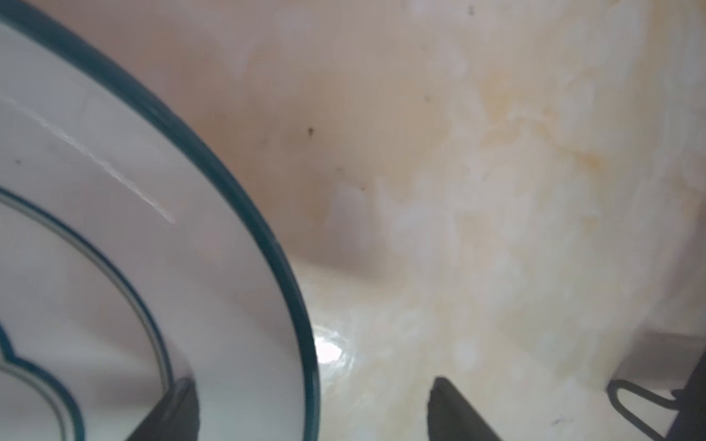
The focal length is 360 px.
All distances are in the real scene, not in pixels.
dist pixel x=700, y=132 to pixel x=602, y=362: 110 mm
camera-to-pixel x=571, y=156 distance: 143 mm
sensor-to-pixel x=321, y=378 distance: 125 mm
